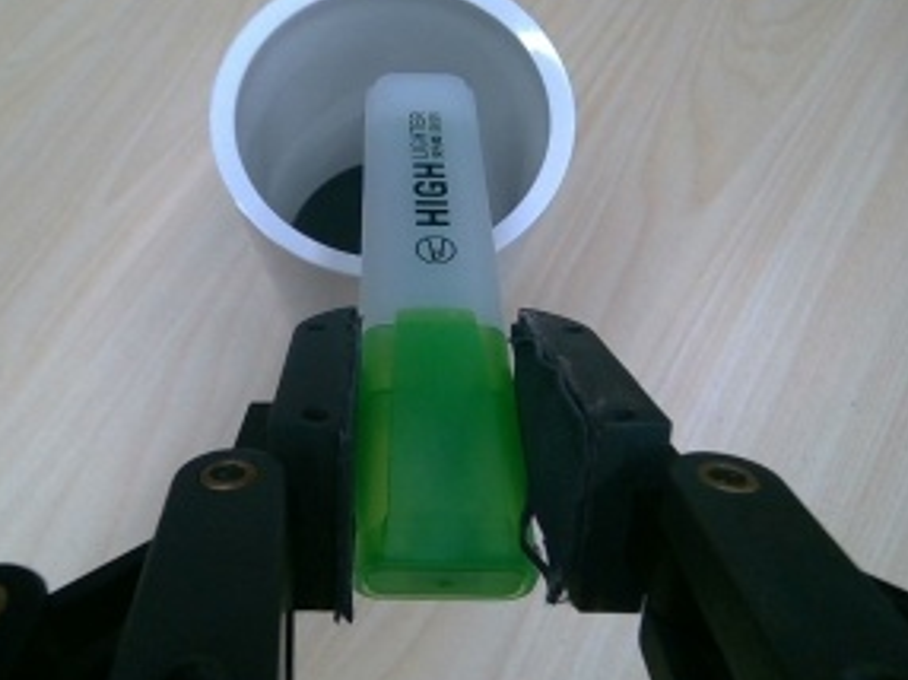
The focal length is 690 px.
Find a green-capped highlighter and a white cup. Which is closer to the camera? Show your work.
Green-capped highlighter: at (439, 436), depth: about 9.0 cm
White cup: at (373, 20), depth: about 18.4 cm
Comparison: 9.0 < 18.4
Closer to the camera: green-capped highlighter
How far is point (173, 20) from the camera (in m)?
0.29
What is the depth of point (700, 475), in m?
0.07
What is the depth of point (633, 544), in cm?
7.8
